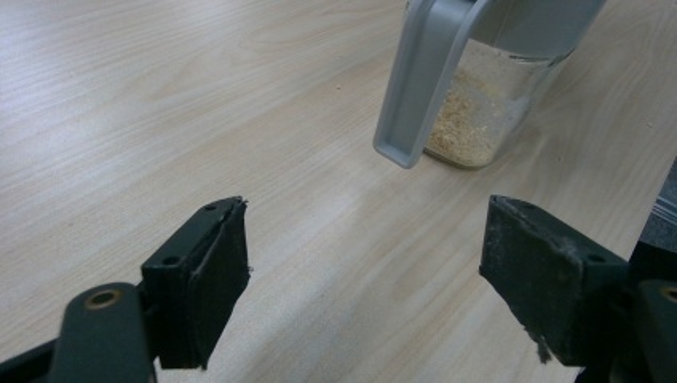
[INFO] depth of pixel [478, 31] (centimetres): 13.1
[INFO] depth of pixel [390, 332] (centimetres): 13.2
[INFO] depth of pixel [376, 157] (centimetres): 18.9
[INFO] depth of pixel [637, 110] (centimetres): 24.0
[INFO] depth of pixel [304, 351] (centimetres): 12.5
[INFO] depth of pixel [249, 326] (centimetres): 12.9
